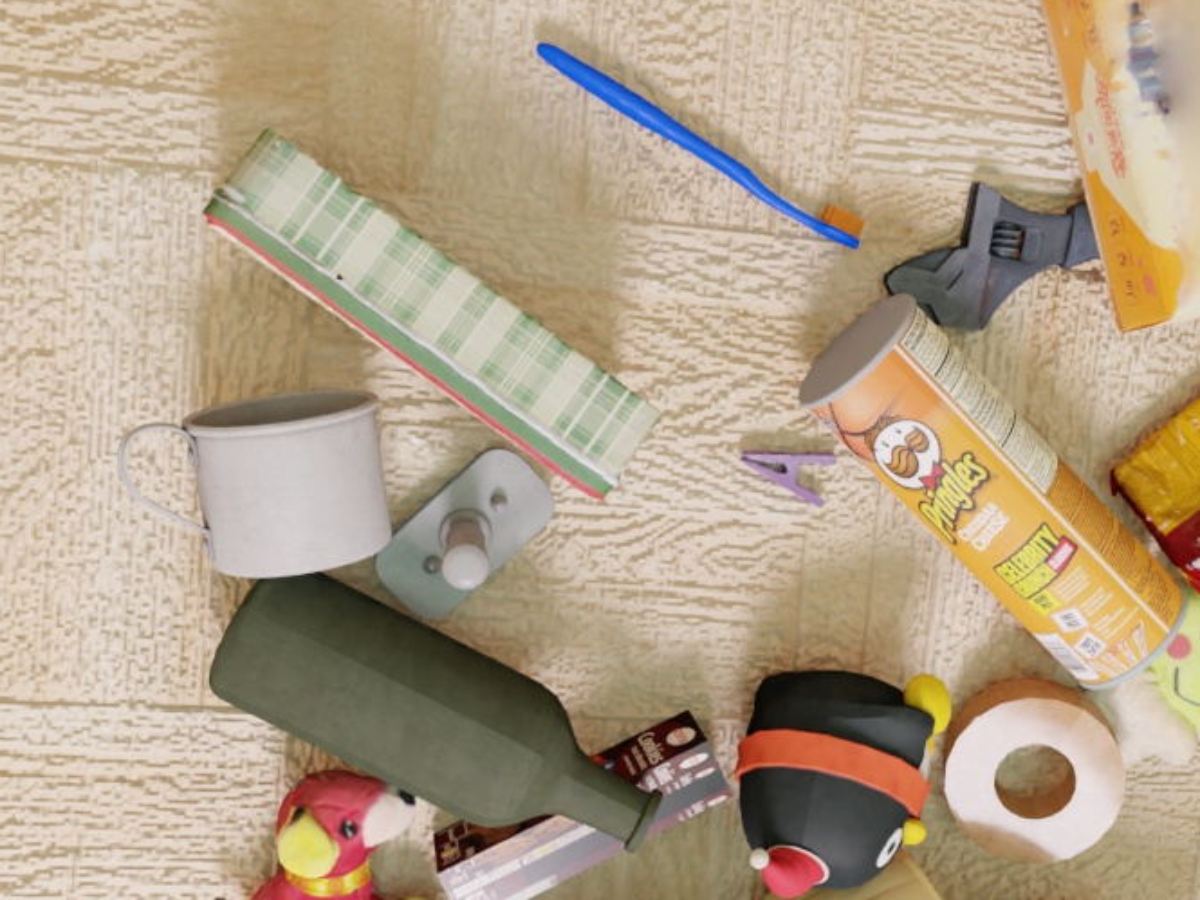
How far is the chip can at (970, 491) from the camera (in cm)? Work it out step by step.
Edges: (837, 334), (1157, 650)
True span across the line of sight: about 22.6 cm
Span in pixels = sqrt((1157 - 837)^2 + (650 - 334)^2) = 450 px
Focal length: about 1660 px
Depth = focal length * true span / span in pixels = 1660 * 22.6 / 450 = 83.4 cm
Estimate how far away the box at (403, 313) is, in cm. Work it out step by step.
Edges: (233, 172), (631, 460)
True span across the line of sight: about 21.7 cm
Span in pixels = sqrt((631 - 233)^2 + (460 - 172)^2) = 491 px
Depth = focal length * true span / span in pixels = 1660 * 21.7 / 491 = 73.4 cm
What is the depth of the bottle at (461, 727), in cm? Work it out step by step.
Edges: (232, 618), (650, 827)
True span across the line of sight: about 21.4 cm
Span in pixels = sqrt((650 - 232)^2 + (827 - 618)^2) = 467 px
Depth = focal length * true span / span in pixels = 1660 * 21.4 / 467 = 76.1 cm
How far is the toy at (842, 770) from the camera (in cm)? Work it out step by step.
Edges: (838, 670), (838, 890)
True span across the line of sight: about 10.8 cm
Span in pixels = 890 - 670 = 220 px
Depth = focal length * true span / span in pixels = 1660 * 10.8 / 220 = 81.5 cm
